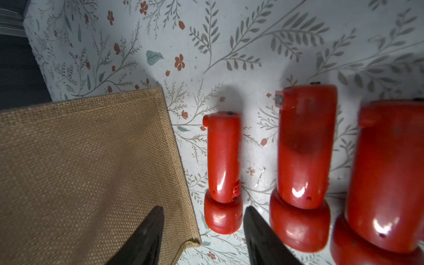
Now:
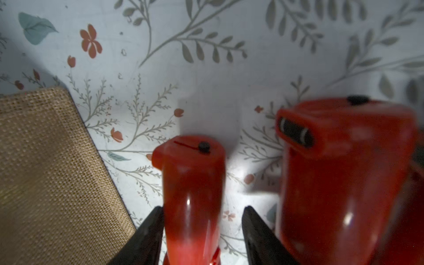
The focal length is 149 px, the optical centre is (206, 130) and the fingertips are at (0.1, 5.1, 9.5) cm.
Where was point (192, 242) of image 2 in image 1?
[224, 167]
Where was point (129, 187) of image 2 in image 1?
[187, 150]
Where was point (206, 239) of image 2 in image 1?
[231, 168]
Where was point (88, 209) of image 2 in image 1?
[163, 160]
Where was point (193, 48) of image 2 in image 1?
[232, 63]
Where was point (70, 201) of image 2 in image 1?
[155, 152]
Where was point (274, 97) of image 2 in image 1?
[277, 87]
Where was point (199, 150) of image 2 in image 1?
[227, 113]
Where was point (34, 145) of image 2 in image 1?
[145, 116]
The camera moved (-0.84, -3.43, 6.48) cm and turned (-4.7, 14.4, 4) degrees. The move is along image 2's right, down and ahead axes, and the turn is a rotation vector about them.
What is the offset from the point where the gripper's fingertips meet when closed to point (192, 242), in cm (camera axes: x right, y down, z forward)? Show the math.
Match in image 1: (224, 167)
Lens distortion: small
Without the rotation = (224, 167) rotated by (4.7, -14.4, -4) degrees = (188, 154)
Shift in y = 154 − 242 = -88 px
Pixels from centre = 154 − 130 = 24 px
Depth = (focal length × move down − pixels from centre × move ahead) / shift = (149 × (-3.43) − 24 × 6.48) / (-88) = (-511.07 − 155.52) / (-88) = -666.59 / (-88) = 7.6 cm
Right of the camera ≈ -0.7 cm
Down from the camera ≈ 5.3 cm
From the fingertips = (right, down, depth) − fingertips = (-0.7, 5.3, 7.6) − (0.1, 5.1, 9.5) = (-0.8, 0.2, -1.9) cm
Would closing now pinch that exact spot? yes
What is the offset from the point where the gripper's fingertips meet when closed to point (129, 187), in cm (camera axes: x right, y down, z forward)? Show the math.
Match in image 1: (187, 150)
Lens distortion: small
Without the rotation = (187, 150) rotated by (4.7, -14.4, -4) degrees = (148, 141)
Shift in y = 141 − 187 = -46 px
Pixels from centre = 141 − 130 = 11 px
Depth = (focal length × move down − pixels from centre × move ahead) / shift = (149 × (-3.43) − 11 × 6.48) / (-46) = (-511.07 − 71.28) / (-46) = -582.35 / (-46) = 12.7 cm
Right of the camera ≈ -6.6 cm
Down from the camera ≈ 4.6 cm
From the fingertips = (right, down, depth) − fingertips = (-6.6, 4.6, 12.7) − (0.1, 5.1, 9.5) = (-6.7, -0.5, 3.2) cm
Would closing now pinch that exact spot? no
